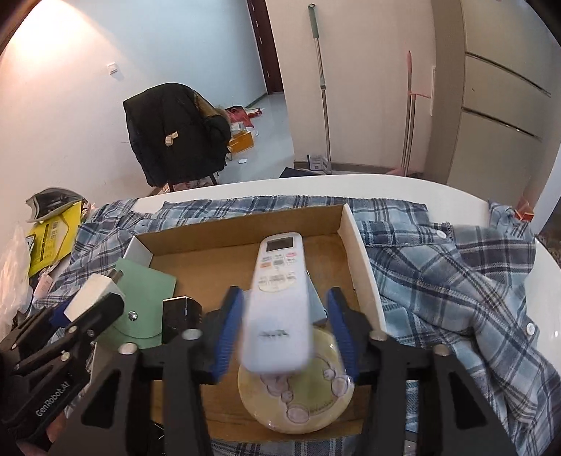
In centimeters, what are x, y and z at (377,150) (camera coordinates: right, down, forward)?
(63.0, -51.0, 130.3)

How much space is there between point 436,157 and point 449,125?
279mm

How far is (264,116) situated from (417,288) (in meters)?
3.071

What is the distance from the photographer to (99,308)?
10.6cm

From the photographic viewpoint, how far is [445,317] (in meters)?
0.133

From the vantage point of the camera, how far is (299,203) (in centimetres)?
27.5

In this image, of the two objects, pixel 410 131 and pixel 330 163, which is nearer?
pixel 410 131

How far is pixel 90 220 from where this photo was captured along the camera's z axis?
33.8 cm

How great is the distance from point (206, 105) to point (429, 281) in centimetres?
132.7

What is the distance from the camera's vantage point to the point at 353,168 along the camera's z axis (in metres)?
1.454

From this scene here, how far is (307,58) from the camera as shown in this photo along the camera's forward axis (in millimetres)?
1022

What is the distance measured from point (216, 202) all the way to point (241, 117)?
92.77 inches

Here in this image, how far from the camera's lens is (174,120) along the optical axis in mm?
1071

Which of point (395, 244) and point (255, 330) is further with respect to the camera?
point (395, 244)

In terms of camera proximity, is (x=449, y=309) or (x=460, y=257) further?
(x=460, y=257)

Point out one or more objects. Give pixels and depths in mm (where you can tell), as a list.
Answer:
- green pouch (145, 301): 182 mm
- white remote control (280, 305)
- box (247, 217): 210 mm
- black block (182, 316): 159 mm
- round yellow tin (302, 399): 94 mm
- blue plaid shirt (447, 283): 144 mm

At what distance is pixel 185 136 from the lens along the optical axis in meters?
1.126

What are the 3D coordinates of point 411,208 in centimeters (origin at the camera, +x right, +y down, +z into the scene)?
(15.5, -2.4, 23.3)
